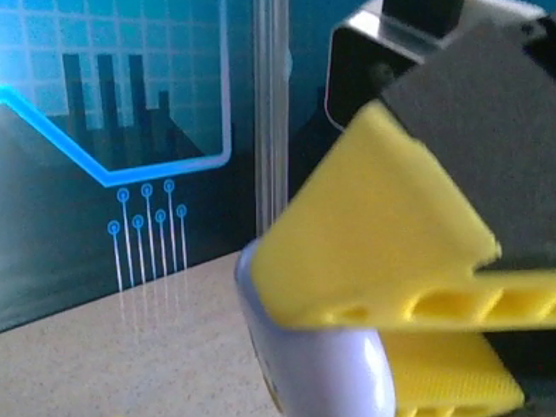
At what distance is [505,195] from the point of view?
8.0 centimetres

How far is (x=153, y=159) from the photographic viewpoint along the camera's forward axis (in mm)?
738

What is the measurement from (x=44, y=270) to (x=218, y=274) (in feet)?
0.76

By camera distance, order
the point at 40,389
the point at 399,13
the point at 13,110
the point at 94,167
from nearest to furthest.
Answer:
the point at 399,13, the point at 40,389, the point at 13,110, the point at 94,167

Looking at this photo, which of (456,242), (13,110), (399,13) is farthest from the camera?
(13,110)

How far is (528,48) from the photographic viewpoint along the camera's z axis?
0.11 meters

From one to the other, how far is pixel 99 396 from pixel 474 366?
0.42m

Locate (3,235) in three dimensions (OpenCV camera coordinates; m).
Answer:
(-0.297, 0.030, 0.601)

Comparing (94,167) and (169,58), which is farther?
(169,58)

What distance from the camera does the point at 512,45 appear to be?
10.0 cm

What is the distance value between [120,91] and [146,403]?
38.8cm

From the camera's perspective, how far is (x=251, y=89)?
33.66 inches

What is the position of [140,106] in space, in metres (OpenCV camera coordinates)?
(-0.173, -0.128, 0.712)

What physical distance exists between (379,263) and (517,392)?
0.08 meters

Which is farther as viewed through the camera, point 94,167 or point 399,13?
point 94,167

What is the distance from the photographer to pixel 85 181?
0.67 meters

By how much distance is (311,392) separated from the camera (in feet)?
0.31

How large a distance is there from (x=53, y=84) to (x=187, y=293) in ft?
0.96

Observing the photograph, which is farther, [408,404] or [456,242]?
[408,404]

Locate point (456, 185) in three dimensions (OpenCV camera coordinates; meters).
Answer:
(0.027, -0.003, 0.082)

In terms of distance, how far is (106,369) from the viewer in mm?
529

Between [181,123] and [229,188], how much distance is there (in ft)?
0.44

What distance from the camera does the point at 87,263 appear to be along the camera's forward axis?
2.235 ft
